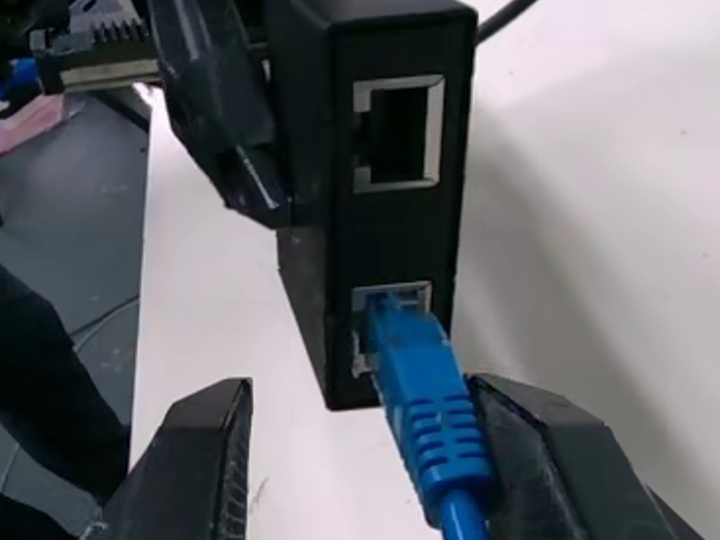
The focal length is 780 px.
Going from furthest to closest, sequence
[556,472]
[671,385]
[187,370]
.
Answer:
[187,370] → [671,385] → [556,472]

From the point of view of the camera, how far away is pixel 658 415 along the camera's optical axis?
0.196 m

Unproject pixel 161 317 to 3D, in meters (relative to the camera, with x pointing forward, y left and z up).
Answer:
(0.286, 0.075, -0.018)

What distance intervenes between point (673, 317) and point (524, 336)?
0.039 metres

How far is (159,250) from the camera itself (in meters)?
0.312

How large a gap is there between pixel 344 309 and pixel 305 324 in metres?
0.016

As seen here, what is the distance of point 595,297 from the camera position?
0.228m

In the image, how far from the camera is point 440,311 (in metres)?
0.117

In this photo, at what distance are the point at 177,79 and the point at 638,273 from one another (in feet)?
0.502

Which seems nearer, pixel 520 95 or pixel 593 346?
pixel 593 346

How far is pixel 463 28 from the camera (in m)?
0.103

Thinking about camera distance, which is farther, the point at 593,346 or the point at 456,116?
the point at 593,346

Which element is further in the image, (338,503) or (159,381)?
(159,381)

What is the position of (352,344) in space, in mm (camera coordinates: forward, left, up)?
(117, 1, -11)

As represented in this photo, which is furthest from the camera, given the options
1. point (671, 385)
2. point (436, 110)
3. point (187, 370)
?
point (187, 370)

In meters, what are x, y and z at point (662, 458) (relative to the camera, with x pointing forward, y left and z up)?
(0.188, -0.071, -0.045)

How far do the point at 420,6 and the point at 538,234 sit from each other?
0.159m

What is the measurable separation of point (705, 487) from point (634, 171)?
11.3 centimetres

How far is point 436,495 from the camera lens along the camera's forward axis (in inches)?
3.31

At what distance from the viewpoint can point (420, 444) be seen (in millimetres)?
88

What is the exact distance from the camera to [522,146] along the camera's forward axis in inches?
11.27

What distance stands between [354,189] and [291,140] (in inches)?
0.71

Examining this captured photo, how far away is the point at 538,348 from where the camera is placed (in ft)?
0.727
